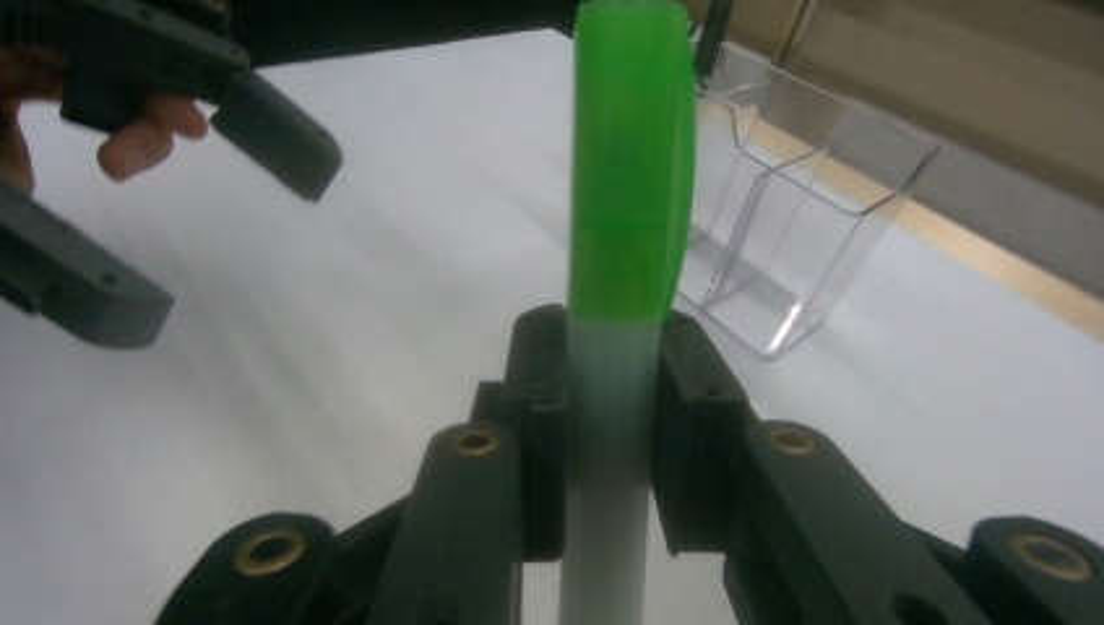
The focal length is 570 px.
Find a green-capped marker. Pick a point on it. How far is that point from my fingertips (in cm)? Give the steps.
Where the fingertips would meet: pixel (595, 345), depth ≈ 11.2 cm
Green-capped marker: pixel (634, 76), depth ≈ 6.9 cm
Ahead = object depth − fingertip depth = 6.9 − 11.2 = -4.3 cm
Right of the fingertips ≈ 0.1 cm
Down from the fingertips ≈ -3.5 cm
Straight-line distance = √(ahead² + right² + down²) = √((-4.3)² + 0.1² + (-3.5)²) = 5.5 cm
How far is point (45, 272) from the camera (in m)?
0.114
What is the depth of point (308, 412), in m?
0.219
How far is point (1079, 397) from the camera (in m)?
0.288
